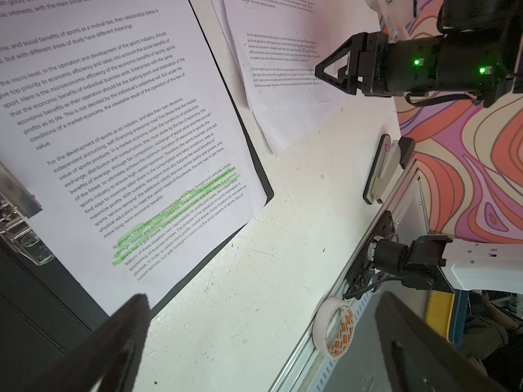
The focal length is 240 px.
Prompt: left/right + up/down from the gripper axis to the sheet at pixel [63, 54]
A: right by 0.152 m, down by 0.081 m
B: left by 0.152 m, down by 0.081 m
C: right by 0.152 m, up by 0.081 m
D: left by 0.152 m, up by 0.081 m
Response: D: left by 0.152 m, up by 0.081 m

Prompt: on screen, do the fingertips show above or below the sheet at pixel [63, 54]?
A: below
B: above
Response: A: below

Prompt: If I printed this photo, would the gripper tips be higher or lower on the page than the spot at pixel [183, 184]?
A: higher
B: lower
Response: B: lower

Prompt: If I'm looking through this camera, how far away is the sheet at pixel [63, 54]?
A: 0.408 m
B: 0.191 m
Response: B: 0.191 m

